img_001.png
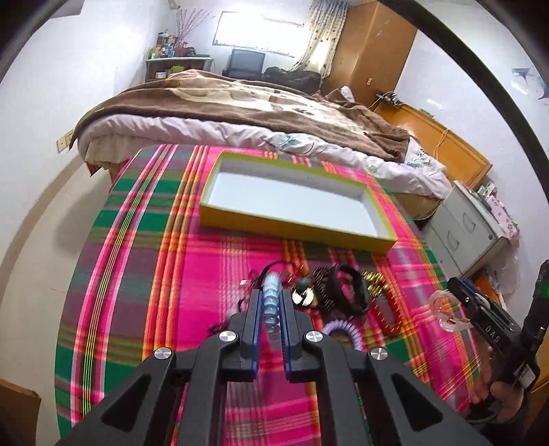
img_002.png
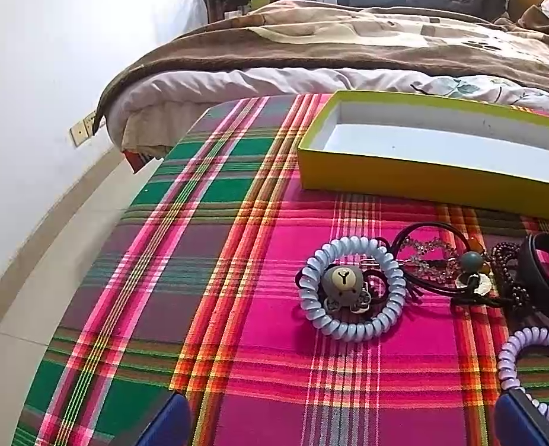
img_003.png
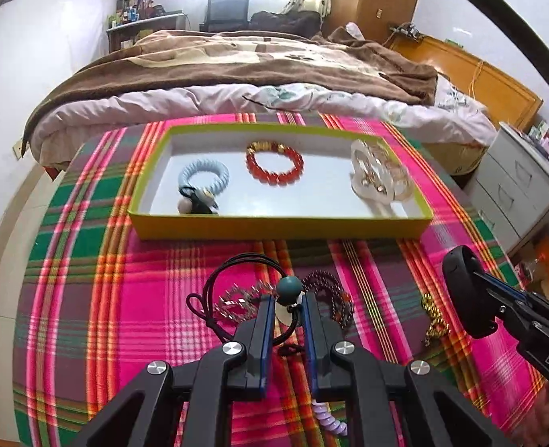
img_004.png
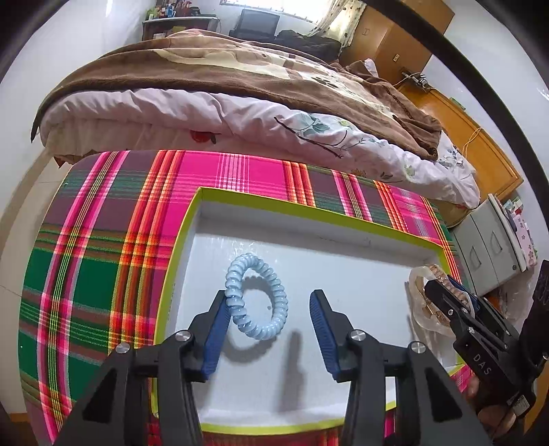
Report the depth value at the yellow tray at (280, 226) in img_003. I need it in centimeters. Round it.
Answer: about 19cm
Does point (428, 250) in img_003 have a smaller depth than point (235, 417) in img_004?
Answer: no
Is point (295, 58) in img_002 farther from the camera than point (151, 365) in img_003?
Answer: yes
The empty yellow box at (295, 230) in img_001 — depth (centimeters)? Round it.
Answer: about 25cm
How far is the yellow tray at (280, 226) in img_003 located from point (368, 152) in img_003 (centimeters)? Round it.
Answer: about 13cm
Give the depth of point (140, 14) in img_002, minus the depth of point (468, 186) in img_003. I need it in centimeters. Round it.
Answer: 79cm
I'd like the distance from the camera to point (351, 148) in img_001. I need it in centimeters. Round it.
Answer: about 82cm
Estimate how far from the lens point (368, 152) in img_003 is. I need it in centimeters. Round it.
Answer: about 24cm
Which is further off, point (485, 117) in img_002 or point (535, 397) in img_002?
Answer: point (485, 117) in img_002
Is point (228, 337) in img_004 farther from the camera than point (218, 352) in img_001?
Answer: yes
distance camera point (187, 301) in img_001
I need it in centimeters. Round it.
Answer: about 18cm
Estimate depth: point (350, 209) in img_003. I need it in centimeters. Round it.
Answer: about 24cm
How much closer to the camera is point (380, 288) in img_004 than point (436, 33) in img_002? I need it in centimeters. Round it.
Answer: 95cm
